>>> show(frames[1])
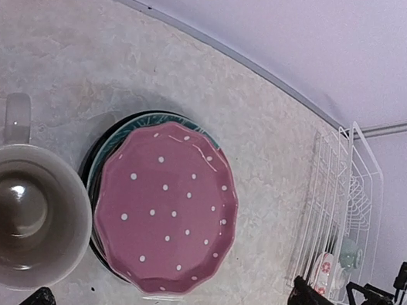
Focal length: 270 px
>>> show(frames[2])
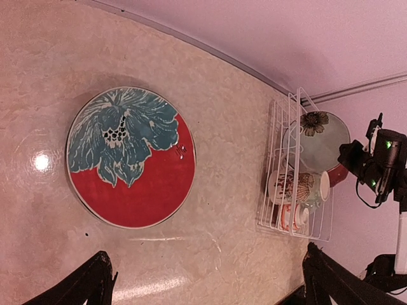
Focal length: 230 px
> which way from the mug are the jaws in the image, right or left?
left
